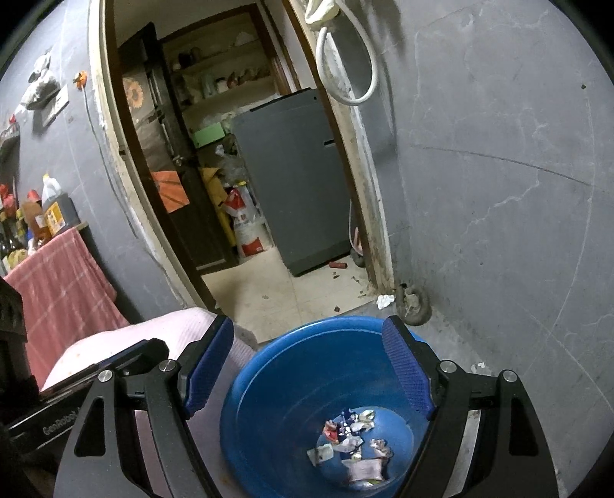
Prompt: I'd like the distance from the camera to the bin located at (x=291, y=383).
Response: ~343 mm

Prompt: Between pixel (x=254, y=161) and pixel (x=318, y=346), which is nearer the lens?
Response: Pixel (x=318, y=346)

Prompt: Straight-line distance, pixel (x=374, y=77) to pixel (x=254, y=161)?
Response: ~628 mm

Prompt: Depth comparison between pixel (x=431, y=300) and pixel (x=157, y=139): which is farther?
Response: Pixel (x=157, y=139)

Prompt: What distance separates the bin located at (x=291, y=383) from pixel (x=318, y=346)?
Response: ~82 mm

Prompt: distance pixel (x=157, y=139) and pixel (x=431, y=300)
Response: ~1764 mm

